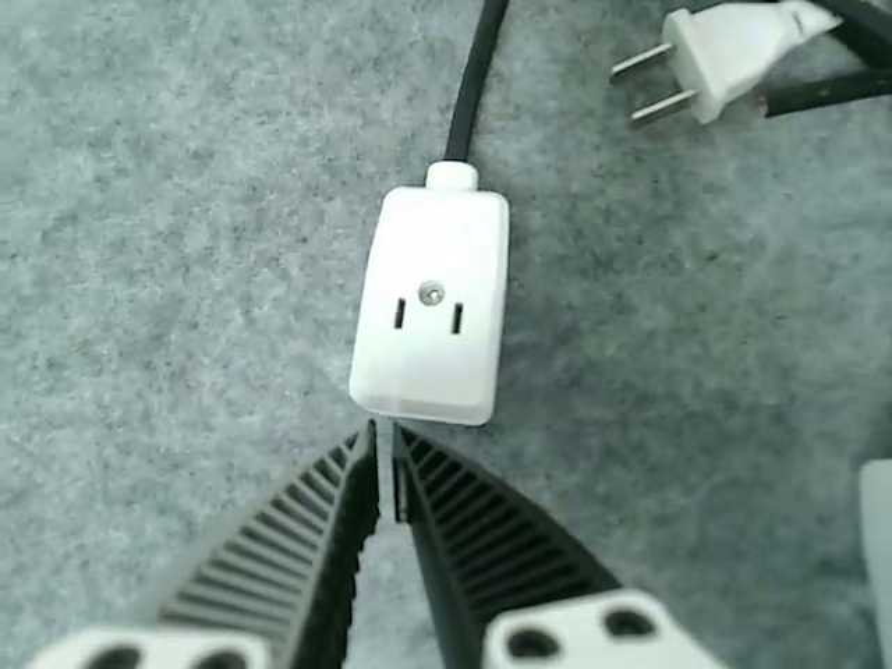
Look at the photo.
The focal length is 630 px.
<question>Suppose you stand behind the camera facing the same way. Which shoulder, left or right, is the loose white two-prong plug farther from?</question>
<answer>Left</answer>
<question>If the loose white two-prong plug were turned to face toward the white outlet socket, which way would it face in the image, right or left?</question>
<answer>Left</answer>
